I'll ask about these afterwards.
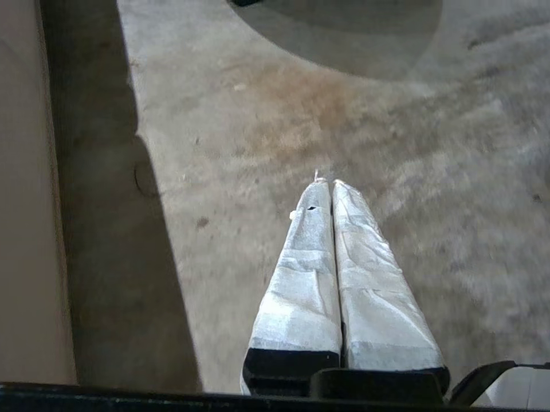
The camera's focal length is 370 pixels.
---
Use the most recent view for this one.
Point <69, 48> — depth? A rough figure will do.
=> About 97 cm.
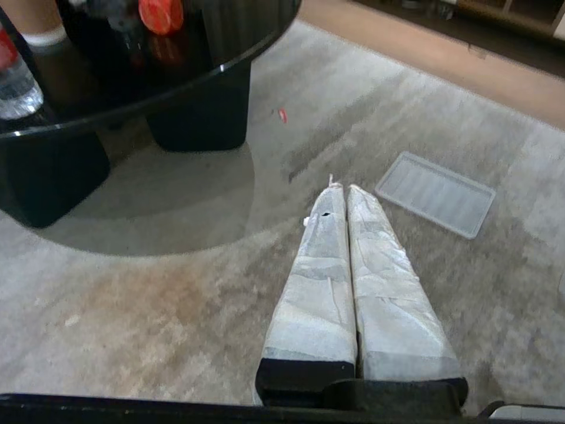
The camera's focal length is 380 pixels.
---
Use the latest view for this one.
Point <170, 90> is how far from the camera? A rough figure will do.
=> About 51 cm.
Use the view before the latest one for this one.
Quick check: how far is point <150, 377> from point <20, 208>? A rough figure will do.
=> About 34 cm.
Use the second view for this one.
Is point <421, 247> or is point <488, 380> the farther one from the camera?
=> Point <421, 247>.
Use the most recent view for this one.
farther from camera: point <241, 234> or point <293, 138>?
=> Point <293, 138>.
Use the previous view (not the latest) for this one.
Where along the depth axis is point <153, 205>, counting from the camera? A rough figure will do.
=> About 78 cm.
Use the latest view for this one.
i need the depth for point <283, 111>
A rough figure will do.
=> About 121 cm.
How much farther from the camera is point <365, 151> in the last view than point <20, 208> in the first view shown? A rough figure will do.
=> 56 cm.
